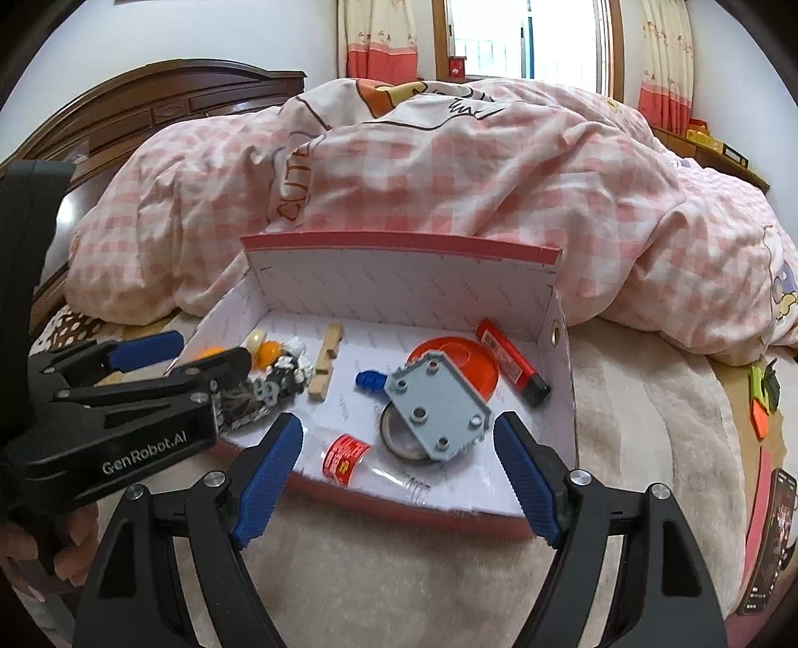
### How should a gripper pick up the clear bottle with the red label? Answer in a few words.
Gently, around its sides, without crushing it.

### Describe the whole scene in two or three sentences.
An open box with assorted small items inside sits on a bed, in front of a bunched-up pink and white checked quilt. Black gripper parts with blue pads reach in from the left and the bottom of the view. Behind the bed are a dark wooden headboard and a bright window with curtains.

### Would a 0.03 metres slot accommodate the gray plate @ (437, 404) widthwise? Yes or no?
No

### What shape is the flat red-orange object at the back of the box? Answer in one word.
Round

